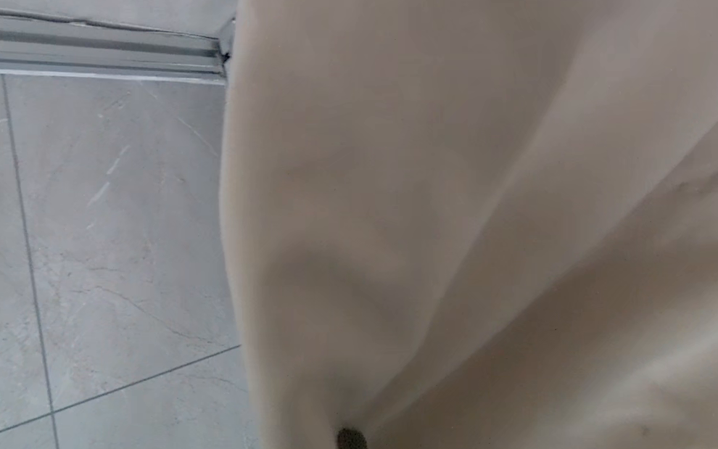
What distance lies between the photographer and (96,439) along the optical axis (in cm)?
39.0

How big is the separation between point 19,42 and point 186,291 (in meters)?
0.247

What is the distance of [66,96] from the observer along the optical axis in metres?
0.419

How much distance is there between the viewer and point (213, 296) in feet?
1.576

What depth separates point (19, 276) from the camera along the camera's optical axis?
0.374 metres

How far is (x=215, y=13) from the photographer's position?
1.479 feet

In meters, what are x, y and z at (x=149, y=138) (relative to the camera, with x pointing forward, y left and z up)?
(0.464, 0.209, 0.080)

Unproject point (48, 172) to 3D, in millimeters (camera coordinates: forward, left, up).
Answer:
(400, 269, 43)

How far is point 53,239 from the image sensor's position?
0.394m

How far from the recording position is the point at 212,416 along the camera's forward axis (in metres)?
0.457

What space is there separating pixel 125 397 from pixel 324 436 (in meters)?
0.396

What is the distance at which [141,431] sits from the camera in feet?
1.359

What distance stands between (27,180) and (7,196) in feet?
0.064

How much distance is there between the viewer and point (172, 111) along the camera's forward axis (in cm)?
48.5

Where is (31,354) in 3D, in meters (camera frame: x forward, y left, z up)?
(0.370, 0.257, -0.094)
